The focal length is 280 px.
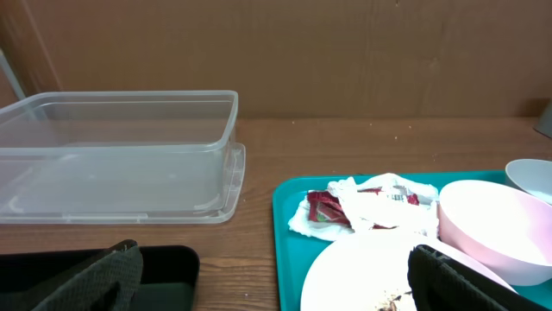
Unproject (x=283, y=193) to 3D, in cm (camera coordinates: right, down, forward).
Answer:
(0.8, 4.8, 36.8)

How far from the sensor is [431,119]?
0.61 metres

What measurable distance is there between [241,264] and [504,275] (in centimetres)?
24.5

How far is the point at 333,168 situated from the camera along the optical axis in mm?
443

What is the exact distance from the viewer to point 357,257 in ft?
0.87

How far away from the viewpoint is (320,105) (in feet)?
1.99

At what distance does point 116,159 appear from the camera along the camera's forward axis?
30.2 cm

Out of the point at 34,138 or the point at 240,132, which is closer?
the point at 34,138

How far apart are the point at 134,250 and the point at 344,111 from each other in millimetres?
572

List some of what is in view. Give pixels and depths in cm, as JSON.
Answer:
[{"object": "tub", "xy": [121, 155], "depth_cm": 29.8}]

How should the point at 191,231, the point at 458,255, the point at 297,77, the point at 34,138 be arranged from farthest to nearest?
the point at 297,77 > the point at 34,138 > the point at 191,231 > the point at 458,255

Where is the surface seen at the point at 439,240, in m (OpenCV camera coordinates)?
(0.170, 0.087, 0.290)

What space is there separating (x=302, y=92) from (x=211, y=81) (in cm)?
19.0

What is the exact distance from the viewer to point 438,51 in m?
0.55

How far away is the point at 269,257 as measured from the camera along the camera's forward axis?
296 mm

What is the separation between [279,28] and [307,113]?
182 mm

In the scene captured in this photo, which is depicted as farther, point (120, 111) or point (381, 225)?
point (120, 111)

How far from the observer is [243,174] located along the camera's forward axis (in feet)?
1.36
